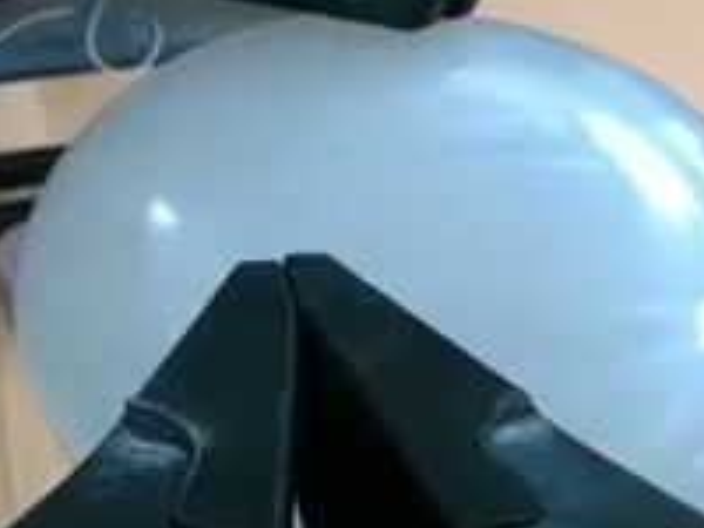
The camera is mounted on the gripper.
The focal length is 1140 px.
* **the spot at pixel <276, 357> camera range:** 8.5 centimeters
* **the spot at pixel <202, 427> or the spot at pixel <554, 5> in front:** The spot at pixel <202, 427>
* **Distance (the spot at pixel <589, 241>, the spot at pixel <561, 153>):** 1.1 centimeters
